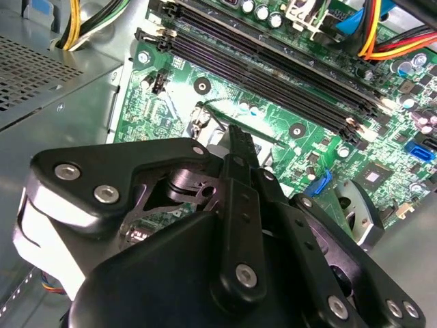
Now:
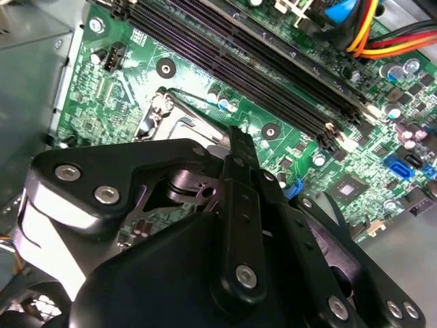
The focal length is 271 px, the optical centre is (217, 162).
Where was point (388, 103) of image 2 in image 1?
[401, 95]
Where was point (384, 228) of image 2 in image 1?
[412, 210]
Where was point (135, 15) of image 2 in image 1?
[175, 46]
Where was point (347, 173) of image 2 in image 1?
[371, 161]
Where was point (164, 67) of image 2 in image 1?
[200, 85]
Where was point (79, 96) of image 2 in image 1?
[130, 116]
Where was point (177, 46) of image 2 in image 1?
[210, 66]
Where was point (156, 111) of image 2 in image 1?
[196, 123]
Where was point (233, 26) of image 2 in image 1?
[258, 46]
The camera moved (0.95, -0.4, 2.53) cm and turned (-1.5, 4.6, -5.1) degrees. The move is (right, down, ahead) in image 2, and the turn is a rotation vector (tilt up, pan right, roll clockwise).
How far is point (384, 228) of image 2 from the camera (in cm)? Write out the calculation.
Match in image 1: (412, 210)
Lens distortion: small
Corrected for the turn = (412, 210) rotated by (1.5, -4.6, 5.1) degrees = (376, 216)
Parallax in y = 216 - 228 = -12 px
Pixels from centre = 216 - 162 = 54 px
Depth = (focal length × move down - pixels from centre × move ahead) / parallax = (271 × (-0.4) - 54 × 2.53) / (-12) = (-108.4 - 136.62) / (-12) = -245.02 / (-12) = 20.4 cm
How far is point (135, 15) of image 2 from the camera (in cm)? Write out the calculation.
Match in image 1: (175, 46)
Lens distortion: small
Corrected for the turn = (175, 46) rotated by (1.5, -4.6, 5.1) degrees = (163, 31)
Parallax in x = 163 - 135 = 28 px
Pixels from centre = 163 - 217 = -54 px
Depth = (focal length × move right - pixels from centre × move ahead) / parallax = (271 × 0.95 - (-54) × 2.53) / 28 = (257.45 - (-136.62)) / 28 = 394.07 / 28 = 14.1 cm
